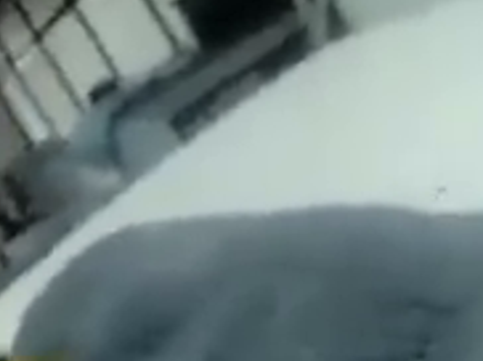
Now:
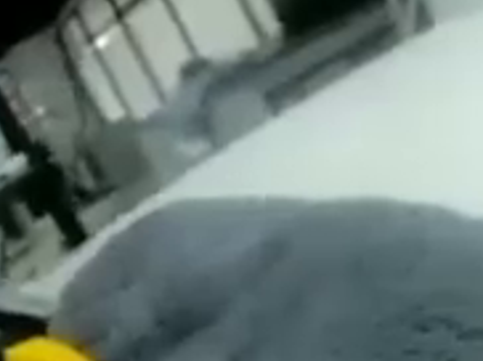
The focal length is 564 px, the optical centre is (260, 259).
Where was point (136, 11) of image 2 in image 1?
[53, 32]
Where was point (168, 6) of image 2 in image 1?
[84, 24]
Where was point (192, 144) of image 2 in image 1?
[103, 174]
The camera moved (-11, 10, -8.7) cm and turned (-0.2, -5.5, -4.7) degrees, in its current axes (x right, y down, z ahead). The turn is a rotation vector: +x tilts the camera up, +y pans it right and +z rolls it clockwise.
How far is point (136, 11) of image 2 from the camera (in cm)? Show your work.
In image 1: (53, 32)
Lens distortion: too large to triangulate
Depth by eye ~ 513.8 cm
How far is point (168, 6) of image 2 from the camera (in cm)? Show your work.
In image 1: (84, 24)
Lens distortion: too large to triangulate
Depth by eye ~ 482.5 cm
